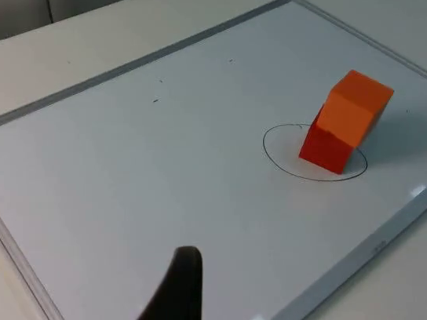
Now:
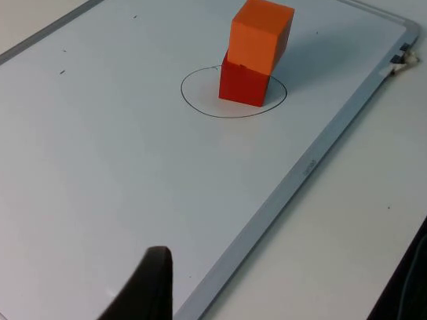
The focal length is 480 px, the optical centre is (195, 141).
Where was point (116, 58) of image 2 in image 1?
[206, 97]
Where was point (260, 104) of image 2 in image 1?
[339, 172]
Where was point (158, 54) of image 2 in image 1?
[247, 101]
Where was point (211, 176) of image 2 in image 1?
[279, 233]
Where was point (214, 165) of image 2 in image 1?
[284, 224]
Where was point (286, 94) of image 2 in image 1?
[366, 167]
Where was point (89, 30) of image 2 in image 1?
[185, 66]
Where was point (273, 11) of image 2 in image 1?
[372, 88]
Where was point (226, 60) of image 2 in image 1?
[315, 124]
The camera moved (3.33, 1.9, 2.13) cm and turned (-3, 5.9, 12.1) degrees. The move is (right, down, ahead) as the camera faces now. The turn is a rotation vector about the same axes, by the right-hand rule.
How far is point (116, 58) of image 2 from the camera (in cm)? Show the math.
Same point in image 1: (206, 97)
Lens distortion: small
With the camera's turn undone = (206, 97) rotated by (3, -5.9, -12.1) degrees = (145, 75)
Shift in x = 145 − 116 = 29 px
Pixels from centre = 145 − 195 = -50 px
Depth = (focal length × move right − pixels from centre × move ahead) / shift = (480 × 3.33 − (-50) × 2.13) / 29 = (1598.4 − (-106.5)) / 29 = 1704.9 / 29 = 58.8 cm
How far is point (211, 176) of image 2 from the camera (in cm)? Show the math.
Same point in image 1: (279, 233)
Lens distortion: small
With the camera's turn undone = (279, 233) rotated by (3, -5.9, -12.1) degrees = (243, 192)
Shift in x = 243 − 211 = 32 px
Pixels from centre = 243 − 195 = 48 px
Depth = (focal length × move right − pixels from centre × move ahead) / shift = (480 × 3.33 − 48 × 2.13) / 32 = (1598.4 − 102.24) / 32 = 1496.16 / 32 = 46.8 cm
